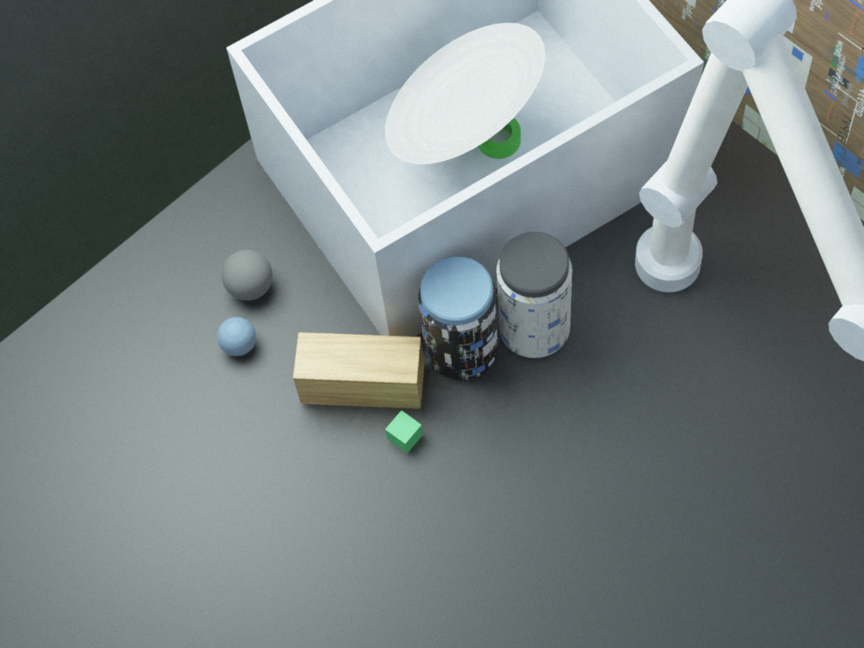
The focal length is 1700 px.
What is the distance between the camera and the jar seen at (459, 317)? Round it.
Answer:
1.7m
Give the depth of the plate seen at (464, 93) relative to the camera. Round it.
Answer:
1.9m
How far from the camera would you say the cube seen at (404, 432) is? Round it.
Answer:
1.8m
I need the actual distance from the spot at (327, 116) to the plate seen at (464, 93), not the on-screen one. Round it.
Answer:
0.2m
what depth is the spot at (859, 441) at
Round it.
Answer:
1.8m
How much distance separates the camera from the spot at (32, 35)? Round it.
Answer:
2.0m
Find the distance between the spot at (549, 48) and the camera. Round it.
Answer:
2.0m
How far back from the lens is the spot at (327, 116)? Round it.
Answer:
2.0m
